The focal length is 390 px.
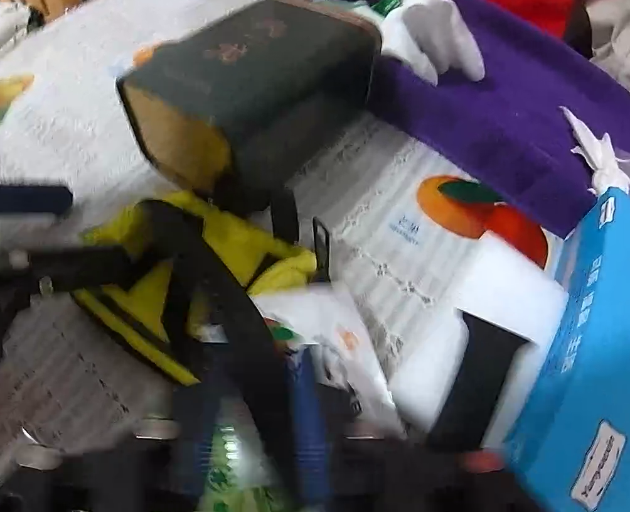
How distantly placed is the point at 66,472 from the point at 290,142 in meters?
0.155

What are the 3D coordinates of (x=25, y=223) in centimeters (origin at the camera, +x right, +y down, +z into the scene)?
(-16.3, -1.9, 17.4)

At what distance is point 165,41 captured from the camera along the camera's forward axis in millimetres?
272

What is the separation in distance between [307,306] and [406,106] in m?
0.145

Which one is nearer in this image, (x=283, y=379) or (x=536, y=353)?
(x=283, y=379)

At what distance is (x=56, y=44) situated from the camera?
0.916 feet

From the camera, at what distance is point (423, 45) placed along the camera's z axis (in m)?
0.223

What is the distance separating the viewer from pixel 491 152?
195mm

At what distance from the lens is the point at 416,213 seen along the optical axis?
19.8cm

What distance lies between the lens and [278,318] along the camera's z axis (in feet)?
0.411

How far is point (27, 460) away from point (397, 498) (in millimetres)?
74

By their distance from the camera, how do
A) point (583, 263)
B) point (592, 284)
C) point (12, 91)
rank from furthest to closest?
point (12, 91)
point (583, 263)
point (592, 284)

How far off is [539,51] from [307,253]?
1.045 ft

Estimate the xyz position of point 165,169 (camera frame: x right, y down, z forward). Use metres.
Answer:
(-0.079, -0.047, 0.191)

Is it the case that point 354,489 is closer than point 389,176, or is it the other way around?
point 354,489

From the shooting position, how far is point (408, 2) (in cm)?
19.7

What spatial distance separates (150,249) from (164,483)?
108 mm

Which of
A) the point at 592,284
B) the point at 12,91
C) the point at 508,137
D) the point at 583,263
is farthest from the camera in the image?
the point at 12,91

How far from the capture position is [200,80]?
14.5 cm

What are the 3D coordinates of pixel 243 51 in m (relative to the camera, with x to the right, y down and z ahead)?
(-0.030, -0.094, 0.157)

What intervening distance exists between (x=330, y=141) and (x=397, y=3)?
214mm

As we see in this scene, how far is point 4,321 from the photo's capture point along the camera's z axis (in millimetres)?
78

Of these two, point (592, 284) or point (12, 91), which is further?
point (12, 91)
